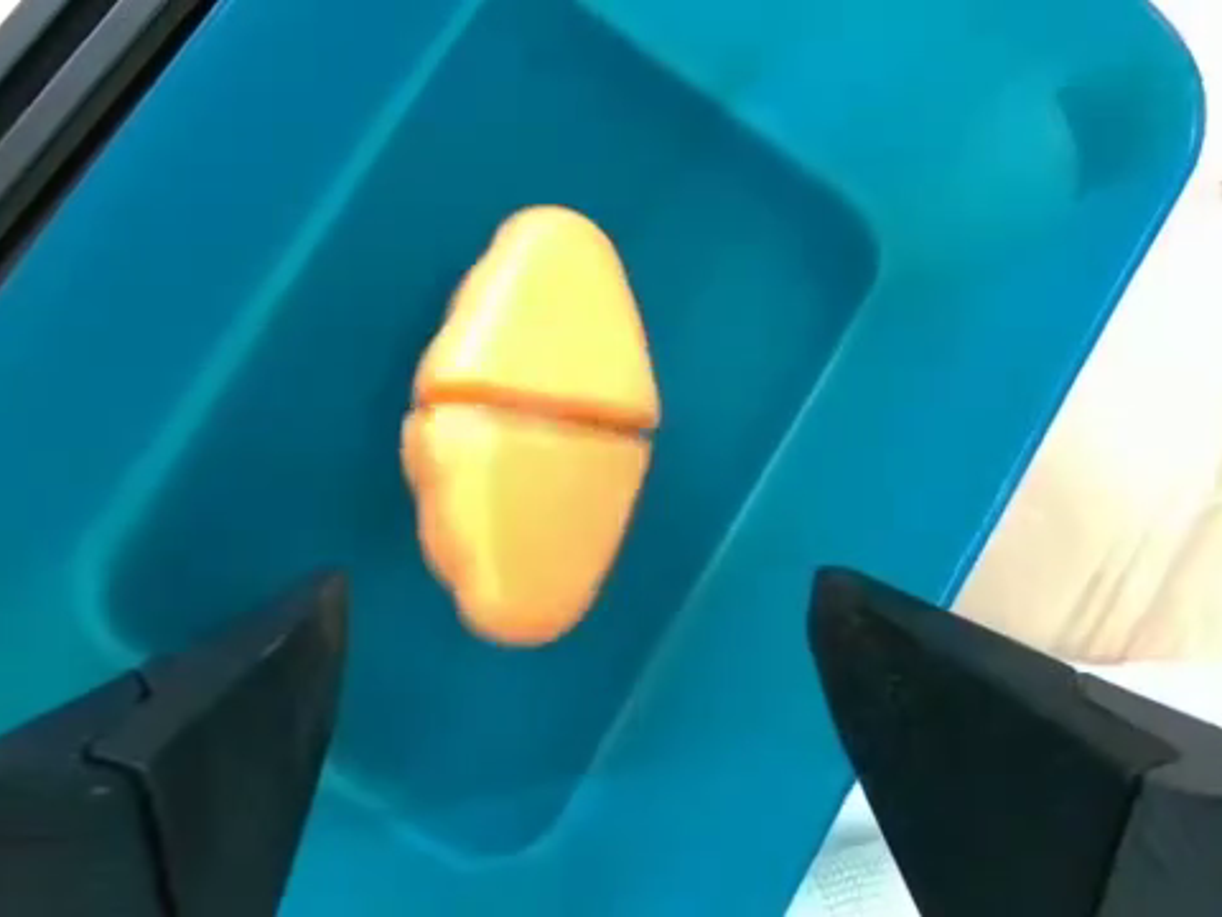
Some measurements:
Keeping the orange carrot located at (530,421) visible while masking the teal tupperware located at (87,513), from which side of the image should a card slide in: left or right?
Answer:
left
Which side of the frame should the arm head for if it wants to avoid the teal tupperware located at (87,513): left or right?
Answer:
right
